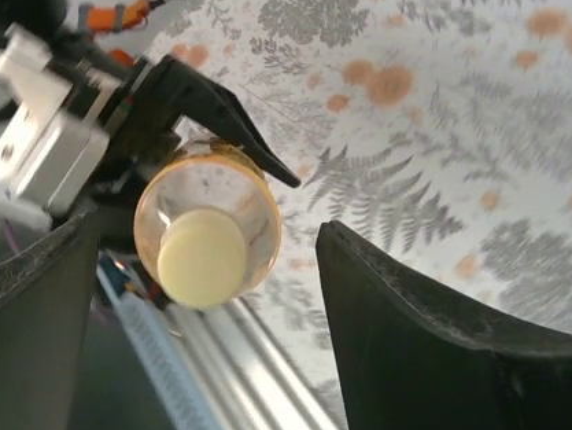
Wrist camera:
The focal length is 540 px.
The width across the pale yellow bottle cap works out to 3 cm.
The depth at the pale yellow bottle cap is 18 cm.
